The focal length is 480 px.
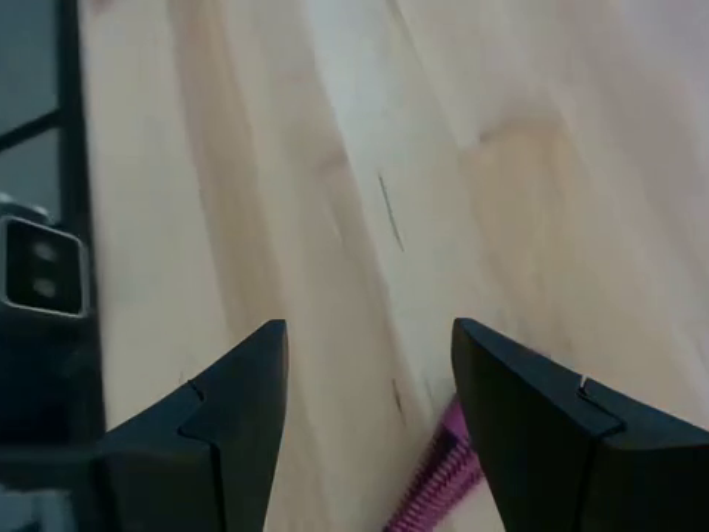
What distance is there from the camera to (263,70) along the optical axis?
25.2 centimetres

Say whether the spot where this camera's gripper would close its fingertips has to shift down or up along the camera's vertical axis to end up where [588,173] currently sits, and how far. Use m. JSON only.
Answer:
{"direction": "up", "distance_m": 0.055}

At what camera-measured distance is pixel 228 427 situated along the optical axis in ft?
0.20

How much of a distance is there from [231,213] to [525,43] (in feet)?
0.51

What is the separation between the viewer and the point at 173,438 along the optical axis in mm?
57

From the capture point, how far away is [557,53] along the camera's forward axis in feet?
0.69

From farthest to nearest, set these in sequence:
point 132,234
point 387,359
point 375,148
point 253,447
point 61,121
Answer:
point 61,121
point 132,234
point 375,148
point 387,359
point 253,447

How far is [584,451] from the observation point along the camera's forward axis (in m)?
0.07

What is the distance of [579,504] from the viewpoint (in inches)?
2.69

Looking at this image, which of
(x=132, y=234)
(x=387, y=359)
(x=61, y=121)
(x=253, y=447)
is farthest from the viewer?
(x=61, y=121)

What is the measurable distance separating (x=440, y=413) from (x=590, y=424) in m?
0.12

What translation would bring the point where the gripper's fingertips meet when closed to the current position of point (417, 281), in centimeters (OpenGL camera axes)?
(2.0, 1.2, -8.9)

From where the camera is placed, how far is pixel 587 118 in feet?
0.65

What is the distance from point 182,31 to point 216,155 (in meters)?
0.09

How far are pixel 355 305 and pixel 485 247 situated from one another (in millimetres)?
58

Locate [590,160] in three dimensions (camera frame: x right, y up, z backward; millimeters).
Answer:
(93, 42, -194)

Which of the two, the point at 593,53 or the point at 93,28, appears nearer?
the point at 593,53

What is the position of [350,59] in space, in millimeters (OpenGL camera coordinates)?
(-2, 102, -239)

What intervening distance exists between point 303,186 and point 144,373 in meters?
0.12

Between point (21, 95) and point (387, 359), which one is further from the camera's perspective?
point (21, 95)

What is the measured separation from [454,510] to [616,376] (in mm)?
74

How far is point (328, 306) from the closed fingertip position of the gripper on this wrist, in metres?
0.10

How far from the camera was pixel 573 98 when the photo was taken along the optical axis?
0.20 m

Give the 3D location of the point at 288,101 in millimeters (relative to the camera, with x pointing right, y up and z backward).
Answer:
(-34, 83, -242)

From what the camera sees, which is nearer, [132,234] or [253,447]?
[253,447]

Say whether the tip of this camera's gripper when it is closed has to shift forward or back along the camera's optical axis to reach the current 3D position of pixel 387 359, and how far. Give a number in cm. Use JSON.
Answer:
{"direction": "forward", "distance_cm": 8.4}

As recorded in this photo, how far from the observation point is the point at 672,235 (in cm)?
17.8
